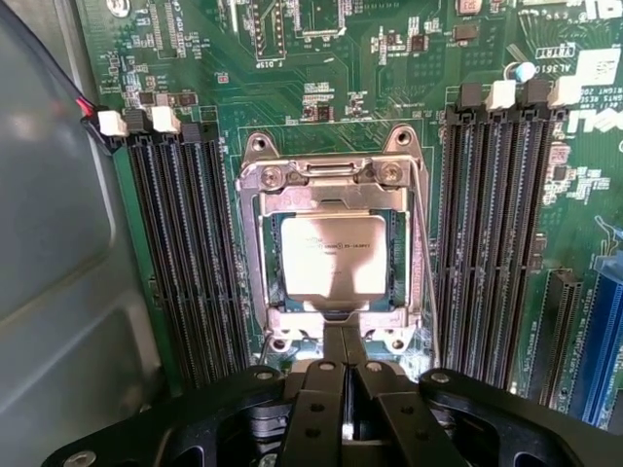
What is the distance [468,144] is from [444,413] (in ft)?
0.318

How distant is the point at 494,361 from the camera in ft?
0.589

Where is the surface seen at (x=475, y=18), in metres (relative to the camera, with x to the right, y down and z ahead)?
(0.057, -0.077, 0.132)

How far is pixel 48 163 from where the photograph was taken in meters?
0.130

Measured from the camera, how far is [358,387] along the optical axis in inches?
4.25

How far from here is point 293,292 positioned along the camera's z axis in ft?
0.552

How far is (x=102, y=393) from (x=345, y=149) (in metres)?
0.143

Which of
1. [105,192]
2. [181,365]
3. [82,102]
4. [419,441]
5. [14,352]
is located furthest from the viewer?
[181,365]

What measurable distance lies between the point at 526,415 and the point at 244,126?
13.1 centimetres

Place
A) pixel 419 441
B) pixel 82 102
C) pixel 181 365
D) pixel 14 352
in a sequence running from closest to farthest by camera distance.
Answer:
pixel 419 441
pixel 14 352
pixel 82 102
pixel 181 365

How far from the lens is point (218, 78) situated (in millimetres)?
147

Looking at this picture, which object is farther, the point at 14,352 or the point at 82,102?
the point at 82,102

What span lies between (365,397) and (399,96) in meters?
0.106

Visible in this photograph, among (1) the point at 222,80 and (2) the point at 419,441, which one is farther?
(1) the point at 222,80

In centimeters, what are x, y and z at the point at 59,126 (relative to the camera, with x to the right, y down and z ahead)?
(-9.0, -4.0, 13.5)

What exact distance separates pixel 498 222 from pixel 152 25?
0.155 meters

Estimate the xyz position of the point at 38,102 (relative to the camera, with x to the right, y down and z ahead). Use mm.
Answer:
(-91, -45, 126)

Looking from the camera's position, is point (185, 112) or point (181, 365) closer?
point (185, 112)

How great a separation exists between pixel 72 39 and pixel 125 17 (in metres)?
0.021

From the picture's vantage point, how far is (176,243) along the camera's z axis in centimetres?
17.1

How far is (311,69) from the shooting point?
5.62 inches

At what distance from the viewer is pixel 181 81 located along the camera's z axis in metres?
0.148

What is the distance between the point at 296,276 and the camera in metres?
0.165
